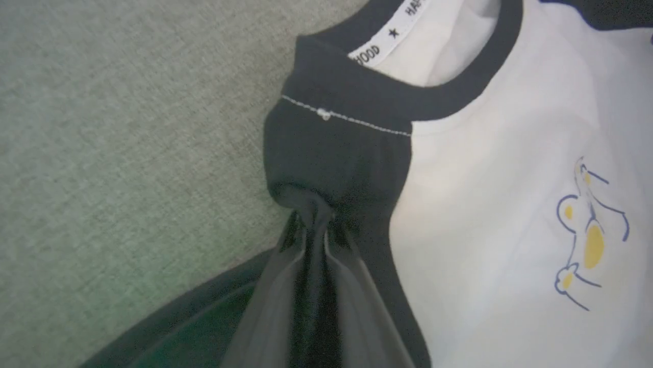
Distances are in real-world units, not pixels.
| spatial distance the spot at pixel 335,194 to the spot at pixel 250,258 | 4 centimetres |
| the spot at pixel 151,323 depth value | 8 centimetres |
| distance camera to the spot at pixel 335,194 | 9 centimetres |
| sensor-to-spot at pixel 386,169 distance | 10 centimetres |
| est. distance the spot at pixel 64,328 to the spot at pixel 537,212 | 19 centimetres |
